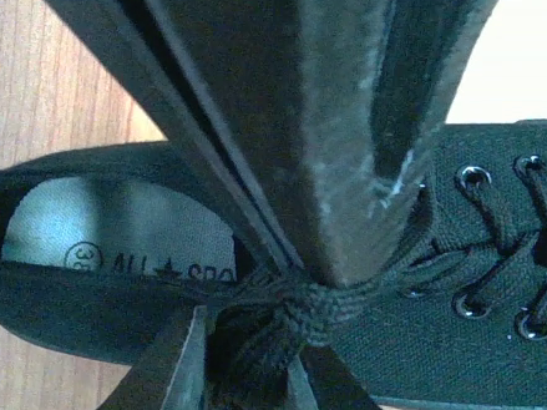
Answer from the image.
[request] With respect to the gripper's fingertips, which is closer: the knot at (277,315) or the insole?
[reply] The knot
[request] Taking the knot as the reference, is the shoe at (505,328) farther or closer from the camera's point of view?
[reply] Farther
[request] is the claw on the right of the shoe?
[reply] No
